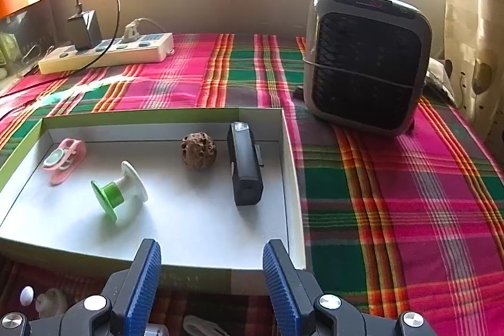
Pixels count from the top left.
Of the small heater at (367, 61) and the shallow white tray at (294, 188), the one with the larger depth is the small heater.
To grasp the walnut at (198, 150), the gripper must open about 3 cm.
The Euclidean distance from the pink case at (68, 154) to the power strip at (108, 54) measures 26 cm.
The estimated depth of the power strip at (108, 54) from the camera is 42 cm.
